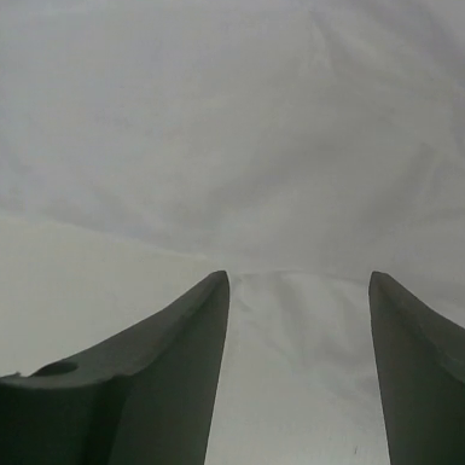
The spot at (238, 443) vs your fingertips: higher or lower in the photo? lower
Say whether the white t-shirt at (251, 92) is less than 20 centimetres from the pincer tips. no
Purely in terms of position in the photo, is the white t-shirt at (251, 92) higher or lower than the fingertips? higher
